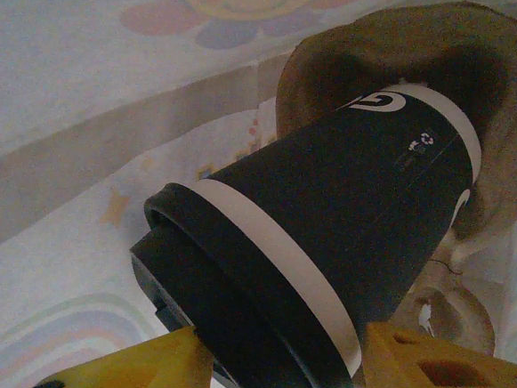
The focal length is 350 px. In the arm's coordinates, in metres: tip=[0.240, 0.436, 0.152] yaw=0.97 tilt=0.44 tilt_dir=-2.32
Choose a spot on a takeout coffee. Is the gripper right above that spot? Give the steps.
Takeout coffee: pixel (356, 203)
Spot straight below the gripper: (286, 344)
Gap right in the picture ≈ 0.009 m
Gap up in the picture ≈ 0.031 m
Picture right, in the arm's axes = (cos(yaw), sin(yaw)) = (cos(0.97), sin(0.97)) = (0.565, 0.825)
Picture up, in the arm's axes = (-sin(yaw), cos(yaw)) = (-0.825, 0.565)
Move = gap right × picture right + gap up × picture up = 0.009 × (0.565, 0.825) + 0.031 × (-0.825, 0.565) = (-0.020, 0.025) m
Target = tip + move = (0.240, 0.436) + (-0.020, 0.025) = (0.220, 0.461) m
Distance to move = √((-0.020)² + 0.025²) = 0.032 m
Lined up (within 0.02 m)? 0.032 ≥ 0.02, so no
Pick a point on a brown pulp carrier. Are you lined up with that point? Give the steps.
Brown pulp carrier: pixel (503, 96)
Spot straight below the gripper: (286, 344)
Gap right in the picture ≈ 0.049 m
Gap up in the picture ≈ 0.056 m
Picture right, in the arm's axes = (cos(yaw), sin(yaw)) = (cos(0.97), sin(0.97)) = (0.565, 0.825)
Picture up, in the arm's axes = (-sin(yaw), cos(yaw)) = (-0.825, 0.565)
Move = gap right × picture right + gap up × picture up = 0.049 × (0.565, 0.825) + 0.056 × (-0.825, 0.565) = (-0.019, 0.072) m
Target = tip + move = (0.240, 0.436) + (-0.019, 0.072) = (0.221, 0.508) m
Distance to move = √((-0.019)² + 0.072²) = 0.074 m
Lined up (within 0.02 m)? 0.074 ≥ 0.02, so no
